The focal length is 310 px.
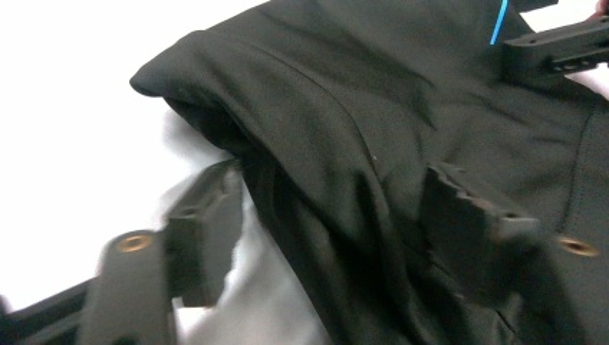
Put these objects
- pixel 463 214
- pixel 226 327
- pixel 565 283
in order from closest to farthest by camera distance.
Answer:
pixel 565 283 < pixel 463 214 < pixel 226 327

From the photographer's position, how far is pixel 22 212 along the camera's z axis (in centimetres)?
10.3

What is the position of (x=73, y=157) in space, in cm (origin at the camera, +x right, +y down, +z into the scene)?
(-8.6, -0.6, 11.5)

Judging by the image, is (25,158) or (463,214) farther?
(25,158)

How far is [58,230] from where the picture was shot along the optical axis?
0.344 feet

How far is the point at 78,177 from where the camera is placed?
11.3cm

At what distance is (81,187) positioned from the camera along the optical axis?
0.368 ft

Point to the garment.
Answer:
[345,108]

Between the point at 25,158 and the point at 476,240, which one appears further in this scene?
the point at 25,158

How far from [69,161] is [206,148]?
0.165 ft

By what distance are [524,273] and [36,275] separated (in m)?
0.137

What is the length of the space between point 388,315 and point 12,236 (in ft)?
0.403

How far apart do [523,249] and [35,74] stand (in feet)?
0.571

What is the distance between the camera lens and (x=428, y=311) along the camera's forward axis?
0.322 feet

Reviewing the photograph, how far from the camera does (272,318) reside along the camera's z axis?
4.51 inches

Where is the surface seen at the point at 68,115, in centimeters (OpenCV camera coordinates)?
(-9.2, -2.2, 12.0)

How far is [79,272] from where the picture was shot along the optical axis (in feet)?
0.319

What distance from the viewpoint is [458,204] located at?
83 millimetres
